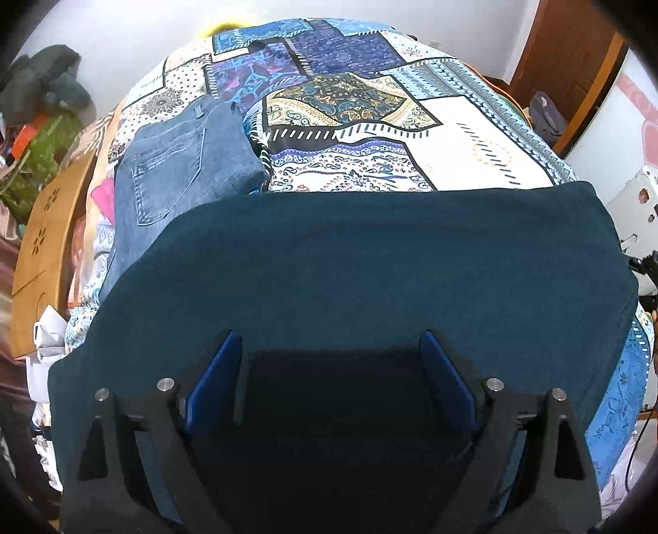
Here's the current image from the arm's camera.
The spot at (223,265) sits 140 millimeters from the camera.
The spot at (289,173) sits 232 millimeters from the camera.
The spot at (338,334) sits 119 millimeters from the camera.
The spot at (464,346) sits 112 millimeters from the camera.
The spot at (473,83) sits 322 millimeters from the camera.
